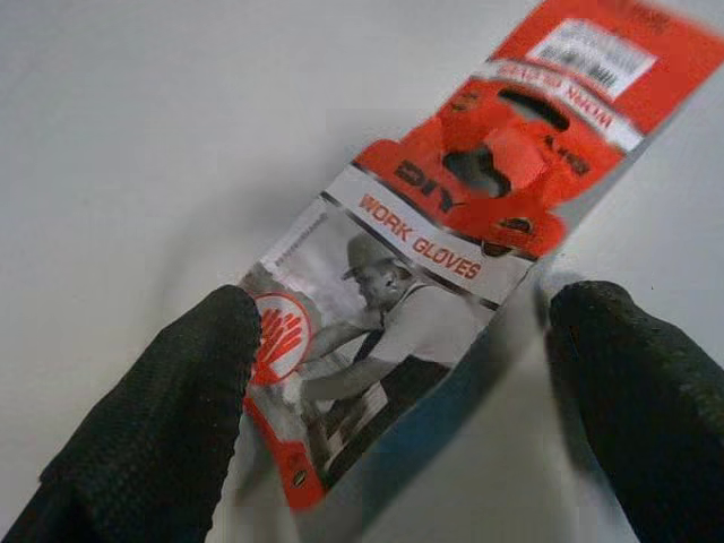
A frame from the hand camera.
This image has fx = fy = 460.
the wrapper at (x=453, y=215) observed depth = 11 centimetres
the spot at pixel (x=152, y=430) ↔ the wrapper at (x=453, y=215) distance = 8 centimetres
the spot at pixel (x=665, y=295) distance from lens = 11 centimetres
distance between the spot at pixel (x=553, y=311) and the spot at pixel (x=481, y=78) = 7 centimetres
